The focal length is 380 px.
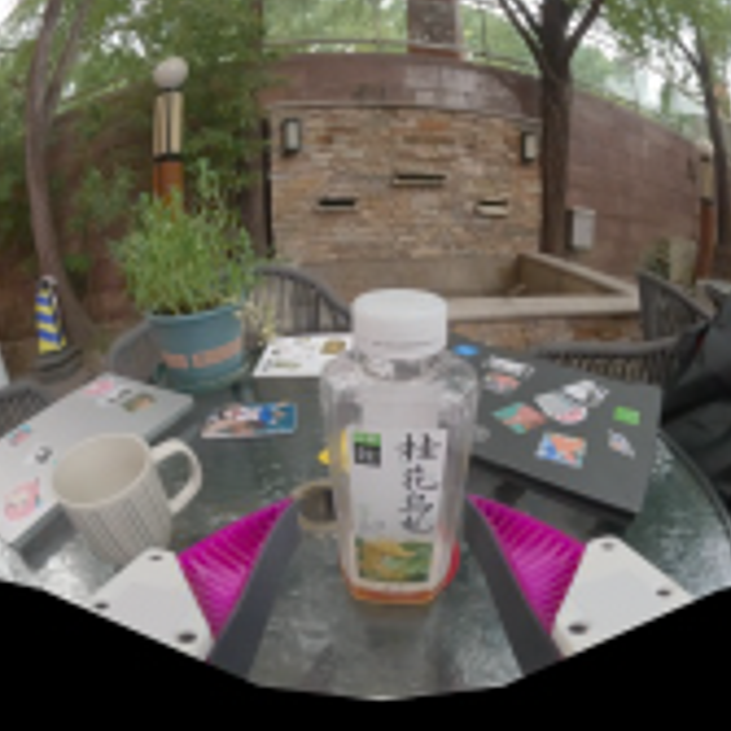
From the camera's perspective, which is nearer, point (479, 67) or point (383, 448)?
point (383, 448)

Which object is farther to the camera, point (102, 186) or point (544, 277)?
point (544, 277)

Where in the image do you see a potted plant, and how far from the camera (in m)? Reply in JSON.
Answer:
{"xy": [190, 282], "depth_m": 0.443}

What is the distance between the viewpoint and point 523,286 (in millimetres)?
3434

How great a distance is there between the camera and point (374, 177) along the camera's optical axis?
9.839 feet

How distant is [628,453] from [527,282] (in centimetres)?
340.9

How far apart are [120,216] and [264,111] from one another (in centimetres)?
153.8

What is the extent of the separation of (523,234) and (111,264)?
4.036 m

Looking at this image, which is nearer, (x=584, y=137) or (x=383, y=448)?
(x=383, y=448)

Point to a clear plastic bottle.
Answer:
(400, 435)

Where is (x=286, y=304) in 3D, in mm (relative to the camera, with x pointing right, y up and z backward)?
(-237, 182, -1118)

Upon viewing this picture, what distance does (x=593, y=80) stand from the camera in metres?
2.768

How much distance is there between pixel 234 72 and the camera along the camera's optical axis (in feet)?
6.636

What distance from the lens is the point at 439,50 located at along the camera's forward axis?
2.625 meters

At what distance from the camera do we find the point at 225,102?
2.121 meters

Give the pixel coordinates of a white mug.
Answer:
(120, 492)

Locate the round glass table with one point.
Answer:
(330, 632)

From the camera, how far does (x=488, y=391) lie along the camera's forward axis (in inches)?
17.11

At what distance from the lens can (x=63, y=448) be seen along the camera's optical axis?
325 millimetres

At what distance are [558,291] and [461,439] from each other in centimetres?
324.0

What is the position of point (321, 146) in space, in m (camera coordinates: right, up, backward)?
(-0.389, 1.838, -2.838)
